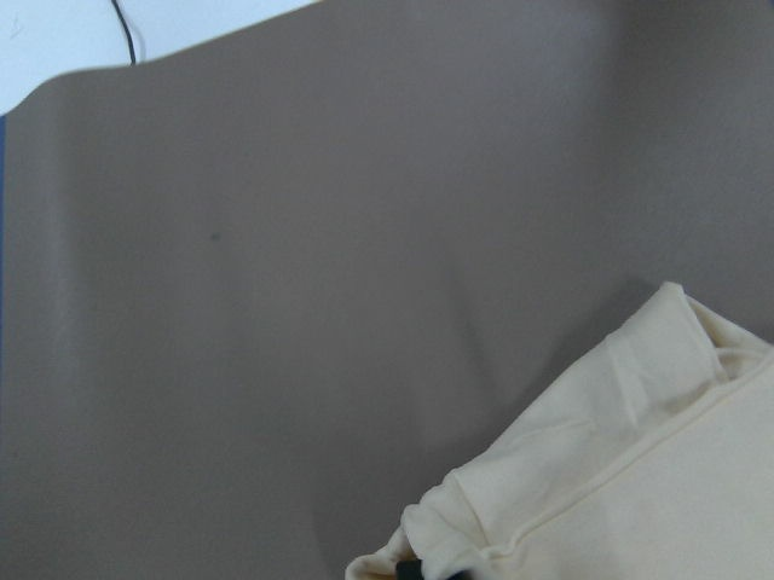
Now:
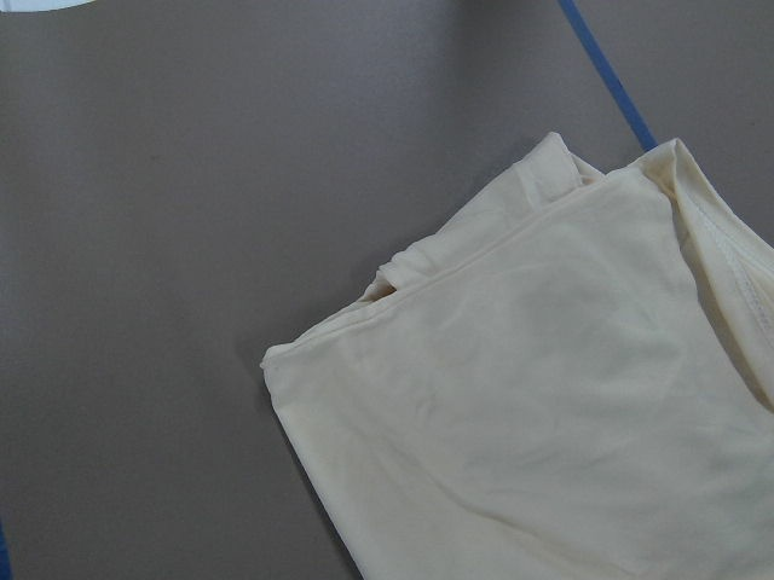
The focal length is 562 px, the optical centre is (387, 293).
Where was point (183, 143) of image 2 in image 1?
[273, 172]
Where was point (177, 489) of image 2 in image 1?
out of view
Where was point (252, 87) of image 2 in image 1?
[358, 102]
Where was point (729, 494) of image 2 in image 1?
out of view
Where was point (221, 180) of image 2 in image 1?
[309, 219]
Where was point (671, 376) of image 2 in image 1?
out of view
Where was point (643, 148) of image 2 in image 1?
out of view
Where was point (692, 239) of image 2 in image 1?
out of view
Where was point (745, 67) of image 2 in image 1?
out of view
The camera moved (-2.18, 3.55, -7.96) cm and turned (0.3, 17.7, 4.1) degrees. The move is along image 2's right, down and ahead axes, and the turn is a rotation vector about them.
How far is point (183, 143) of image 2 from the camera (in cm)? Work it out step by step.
In image 1: (273, 172)
Lens distortion: small
Without the rotation = (273, 172) rotated by (-0.3, -17.7, -4.1) degrees = (64, 176)
Parallax in x = 64 − 183 = -119 px
Pixels from centre = 64 − 387 = -323 px
Depth = (focal length × move right − pixels from centre × move ahead) / parallax = (562 × (-2.18) − (-323) × (-7.96)) / (-119) = (-1225.16 − 2571.08) / (-119) = -3796.24 / (-119) = 31.9 cm
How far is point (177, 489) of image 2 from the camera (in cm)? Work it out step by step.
In image 1: out of view, so can't triangulate
Depth by eye ≈ 26.5 cm
